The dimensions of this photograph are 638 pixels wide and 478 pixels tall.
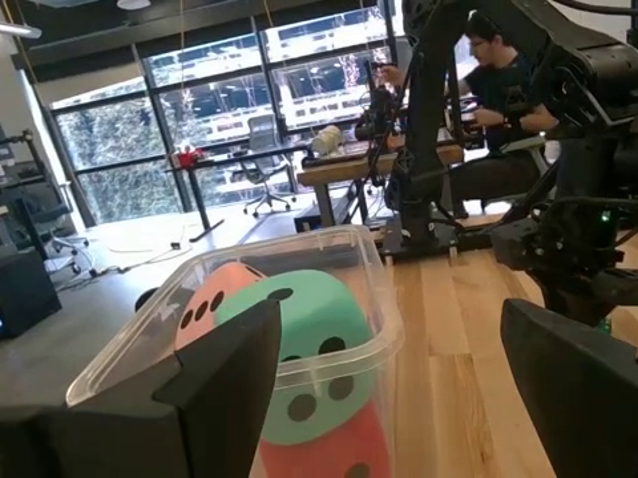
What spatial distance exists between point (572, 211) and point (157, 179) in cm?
485.5

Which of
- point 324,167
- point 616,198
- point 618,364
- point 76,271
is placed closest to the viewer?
point 618,364

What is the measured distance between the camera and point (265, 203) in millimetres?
4561

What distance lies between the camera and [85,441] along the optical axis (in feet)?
0.136

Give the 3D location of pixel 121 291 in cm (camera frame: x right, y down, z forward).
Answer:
(-158.8, 42.6, 361.9)

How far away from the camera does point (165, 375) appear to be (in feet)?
0.223

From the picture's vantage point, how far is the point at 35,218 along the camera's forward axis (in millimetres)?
3983

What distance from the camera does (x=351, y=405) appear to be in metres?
0.234

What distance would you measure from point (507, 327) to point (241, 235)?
13.057ft

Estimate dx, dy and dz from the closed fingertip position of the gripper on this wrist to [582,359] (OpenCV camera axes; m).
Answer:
(0.026, 0.001, -0.037)

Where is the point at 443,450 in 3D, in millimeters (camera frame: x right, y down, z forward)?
(98, 167, 328)

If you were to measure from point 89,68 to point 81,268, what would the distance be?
80.69 inches

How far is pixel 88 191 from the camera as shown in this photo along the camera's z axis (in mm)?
4934

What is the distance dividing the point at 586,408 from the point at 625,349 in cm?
1.3

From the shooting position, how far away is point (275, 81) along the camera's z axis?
14.000 ft

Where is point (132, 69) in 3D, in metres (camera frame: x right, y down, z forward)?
(-1.864, -1.702, 4.489)

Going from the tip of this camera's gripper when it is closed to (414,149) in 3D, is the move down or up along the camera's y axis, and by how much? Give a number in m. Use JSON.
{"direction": "up", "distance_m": 0.155}

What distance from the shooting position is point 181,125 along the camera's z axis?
454.9 centimetres

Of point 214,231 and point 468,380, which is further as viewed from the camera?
point 214,231

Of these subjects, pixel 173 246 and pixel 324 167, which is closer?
pixel 324 167

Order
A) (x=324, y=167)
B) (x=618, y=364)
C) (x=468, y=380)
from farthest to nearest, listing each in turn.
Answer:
(x=324, y=167), (x=468, y=380), (x=618, y=364)

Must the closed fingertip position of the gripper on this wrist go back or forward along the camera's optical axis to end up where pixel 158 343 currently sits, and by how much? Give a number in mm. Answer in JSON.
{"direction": "forward", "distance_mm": 231}

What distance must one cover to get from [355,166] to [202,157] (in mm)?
2805

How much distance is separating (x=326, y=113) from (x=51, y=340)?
2939mm

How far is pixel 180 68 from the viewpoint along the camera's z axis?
4398mm

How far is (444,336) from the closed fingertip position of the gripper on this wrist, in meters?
0.404

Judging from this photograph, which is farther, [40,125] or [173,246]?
[40,125]
